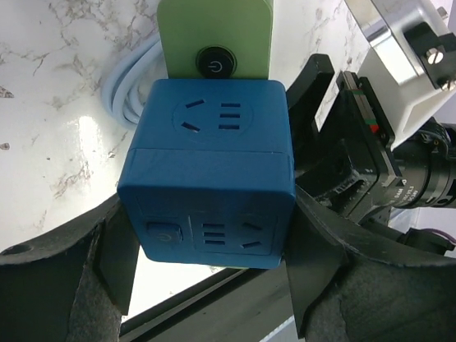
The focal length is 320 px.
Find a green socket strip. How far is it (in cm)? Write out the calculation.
Position in the image: (225, 15)
Endpoints: (158, 19), (272, 21)
Size in the image = sqrt((272 - 158)^2 + (21 - 19)^2) = 114 px
Physical size ≈ 4.3 cm
Depth = focal length * physical size / size in the image = 320 * 4.3 / 114 = 12.1 cm
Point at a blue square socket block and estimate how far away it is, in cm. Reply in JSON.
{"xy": [205, 190], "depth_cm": 10.2}
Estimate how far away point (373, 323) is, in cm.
6.4
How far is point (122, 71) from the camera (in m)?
0.227
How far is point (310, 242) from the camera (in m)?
0.097
